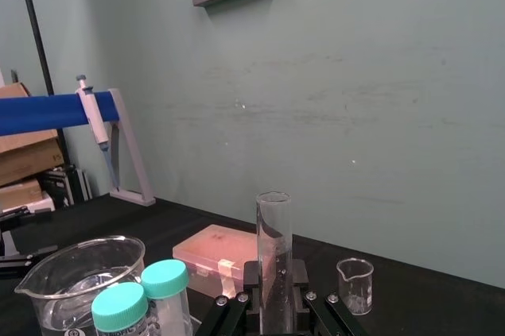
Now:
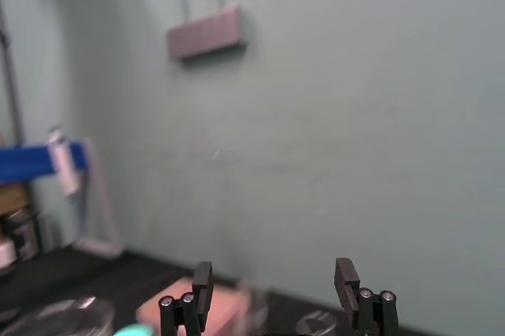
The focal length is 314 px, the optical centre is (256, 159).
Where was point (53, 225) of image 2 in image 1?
[87, 180]
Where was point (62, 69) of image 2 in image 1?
[86, 23]
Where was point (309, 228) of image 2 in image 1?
[340, 180]
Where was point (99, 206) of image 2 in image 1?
[129, 160]
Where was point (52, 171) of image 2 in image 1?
[83, 120]
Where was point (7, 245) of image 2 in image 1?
[46, 200]
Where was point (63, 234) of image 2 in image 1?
[97, 188]
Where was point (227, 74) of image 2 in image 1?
[255, 18]
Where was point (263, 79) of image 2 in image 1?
[294, 22]
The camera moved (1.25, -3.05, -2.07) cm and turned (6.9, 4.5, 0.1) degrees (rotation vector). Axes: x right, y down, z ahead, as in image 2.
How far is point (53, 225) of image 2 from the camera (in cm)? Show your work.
In image 1: (87, 180)
Lens distortion: small
With the camera's turn undone = (87, 180) rotated by (-6.9, -4.5, -0.1) degrees = (51, 221)
Disparity in y = 221 - 225 = -4 px, too small to triangulate
Depth ≈ 163.7 cm
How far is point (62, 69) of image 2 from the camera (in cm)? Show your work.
In image 1: (86, 23)
Lens distortion: small
With the camera's turn undone = (86, 23) rotated by (-6.9, -4.5, -0.1) degrees = (61, 61)
Disparity in y = 61 - 69 = -8 px, too small to triangulate
Depth ≈ 134.0 cm
